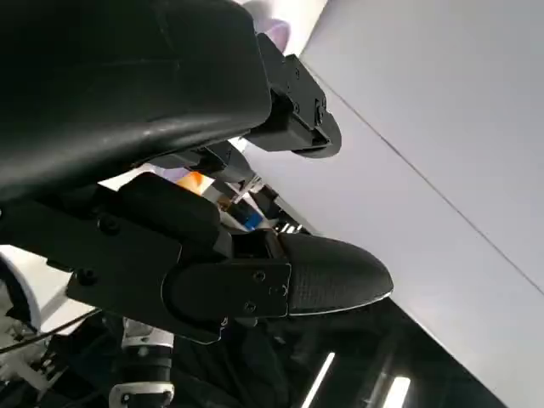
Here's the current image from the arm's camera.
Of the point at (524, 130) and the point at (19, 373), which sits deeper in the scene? The point at (19, 373).
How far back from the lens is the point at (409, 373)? 244.3 centimetres.
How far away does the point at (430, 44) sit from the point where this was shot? 45.7 centimetres.
